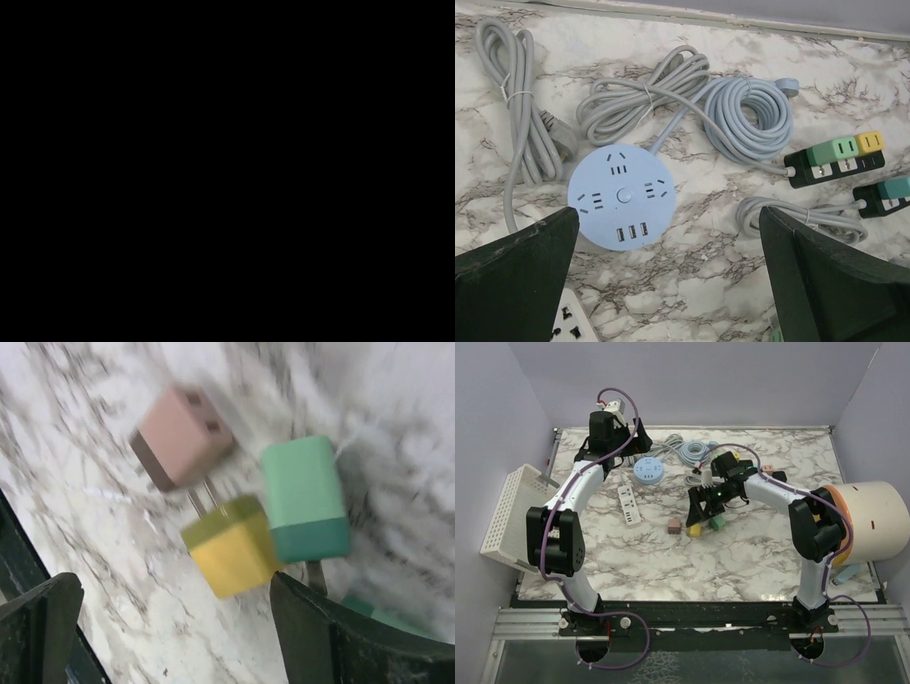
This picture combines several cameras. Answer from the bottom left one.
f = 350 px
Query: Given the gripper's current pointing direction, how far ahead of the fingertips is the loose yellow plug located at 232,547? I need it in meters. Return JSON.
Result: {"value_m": 0.024}
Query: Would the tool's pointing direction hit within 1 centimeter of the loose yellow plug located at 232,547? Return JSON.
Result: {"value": false}
